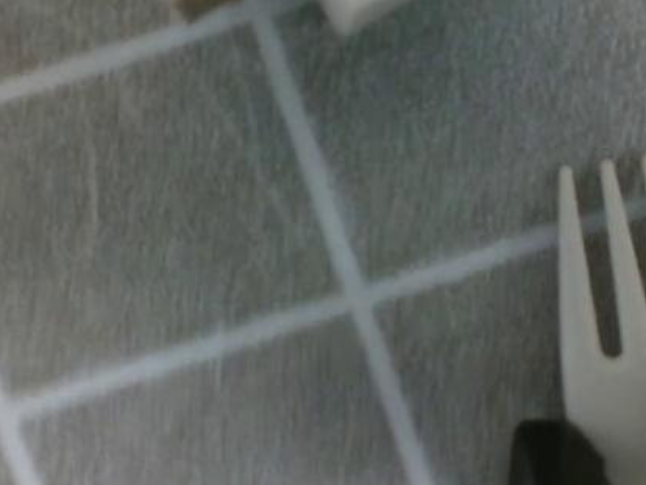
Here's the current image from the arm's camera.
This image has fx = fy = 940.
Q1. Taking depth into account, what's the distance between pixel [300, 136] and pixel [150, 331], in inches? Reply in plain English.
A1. The straight-line distance between pixel [300, 136] and pixel [150, 331] is 1.3 in.

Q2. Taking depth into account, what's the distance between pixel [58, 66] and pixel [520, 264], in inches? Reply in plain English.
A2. The straight-line distance between pixel [58, 66] and pixel [520, 264] is 2.5 in.

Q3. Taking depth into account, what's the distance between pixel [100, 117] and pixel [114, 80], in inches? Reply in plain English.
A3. The straight-line distance between pixel [100, 117] and pixel [114, 80] is 0.2 in.

